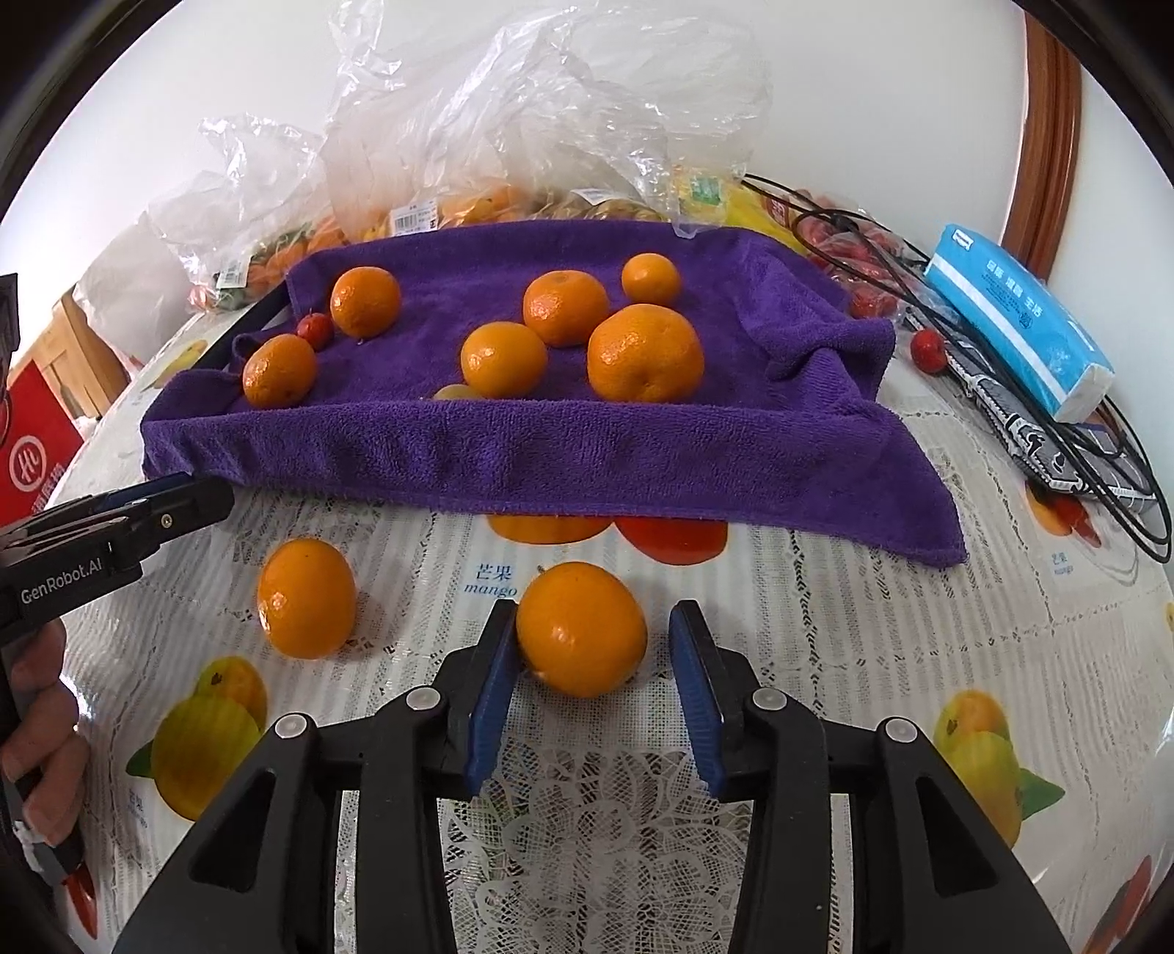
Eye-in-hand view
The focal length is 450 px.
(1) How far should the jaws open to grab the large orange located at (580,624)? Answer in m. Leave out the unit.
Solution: 0.033
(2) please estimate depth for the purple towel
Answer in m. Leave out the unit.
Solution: 0.125
